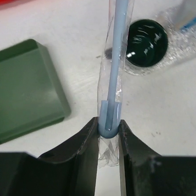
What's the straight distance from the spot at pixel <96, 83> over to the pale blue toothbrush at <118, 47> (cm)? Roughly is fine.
29 centimetres.
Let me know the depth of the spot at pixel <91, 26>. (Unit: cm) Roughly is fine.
41 centimetres.
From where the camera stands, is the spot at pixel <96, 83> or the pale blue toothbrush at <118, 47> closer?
The pale blue toothbrush at <118, 47>.
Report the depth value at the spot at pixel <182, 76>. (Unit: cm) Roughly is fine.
40 centimetres.
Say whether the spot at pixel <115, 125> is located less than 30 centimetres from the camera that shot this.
Yes.
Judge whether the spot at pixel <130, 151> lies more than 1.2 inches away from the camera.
Yes.
